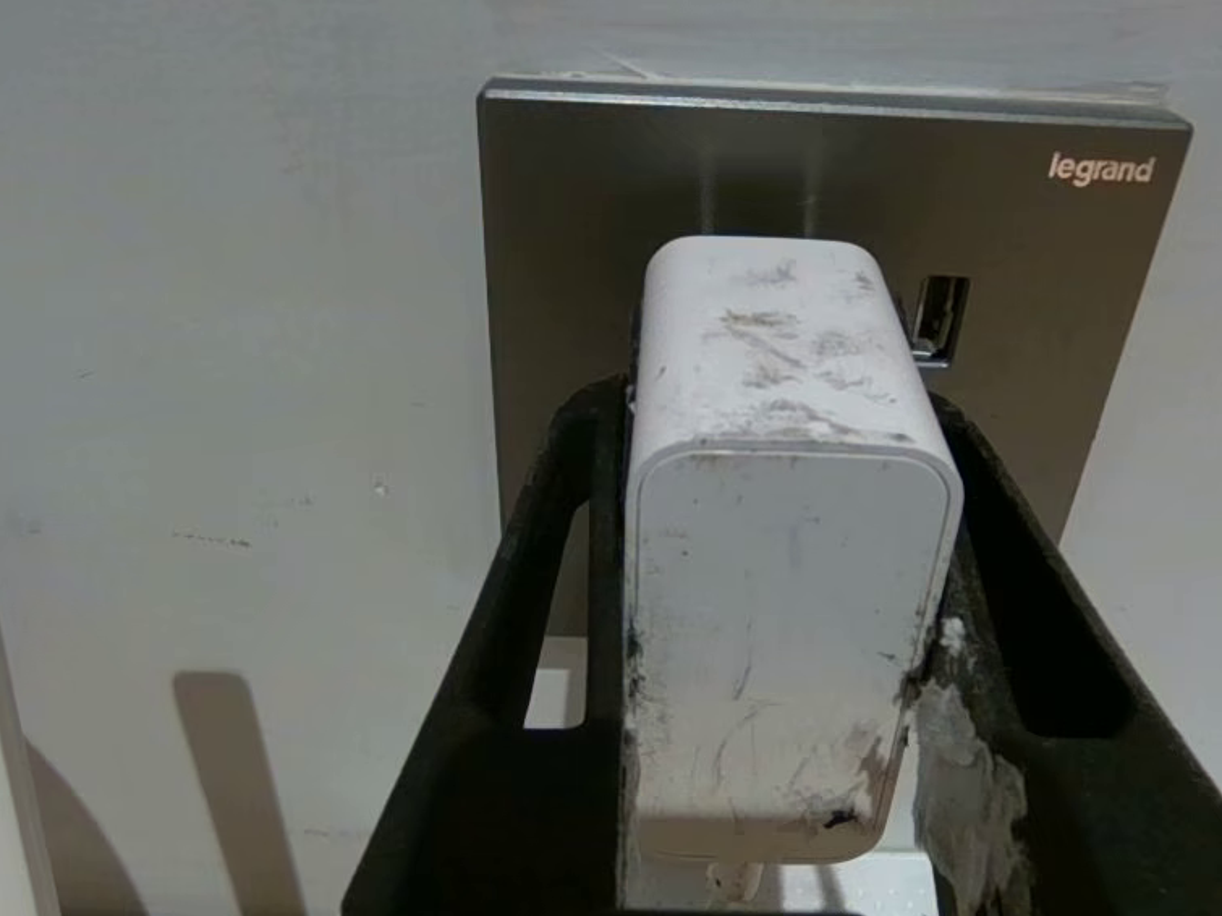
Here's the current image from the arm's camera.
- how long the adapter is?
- 7.2 centimeters
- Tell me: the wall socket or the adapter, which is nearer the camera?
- the adapter
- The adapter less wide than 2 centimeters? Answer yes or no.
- no
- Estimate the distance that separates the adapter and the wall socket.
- 6.4 centimeters
